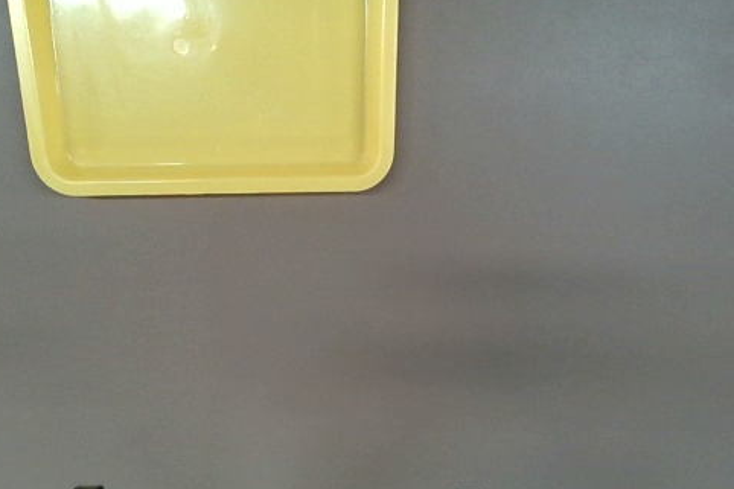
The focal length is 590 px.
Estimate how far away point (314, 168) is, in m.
0.575
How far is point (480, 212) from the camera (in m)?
0.599
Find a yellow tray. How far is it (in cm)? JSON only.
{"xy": [200, 55], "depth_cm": 54.2}
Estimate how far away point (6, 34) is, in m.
0.528
